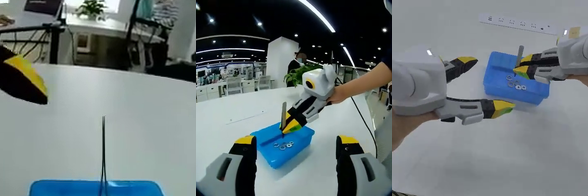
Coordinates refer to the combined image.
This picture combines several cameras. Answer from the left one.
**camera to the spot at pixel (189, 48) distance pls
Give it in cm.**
435.7 cm

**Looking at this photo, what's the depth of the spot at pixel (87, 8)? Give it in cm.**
293.5 cm

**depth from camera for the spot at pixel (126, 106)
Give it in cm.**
46.2 cm

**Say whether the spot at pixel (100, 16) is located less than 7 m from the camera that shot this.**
yep

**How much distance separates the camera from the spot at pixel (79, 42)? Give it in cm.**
354.7 cm

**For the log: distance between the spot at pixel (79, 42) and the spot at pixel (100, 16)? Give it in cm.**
65.7 cm

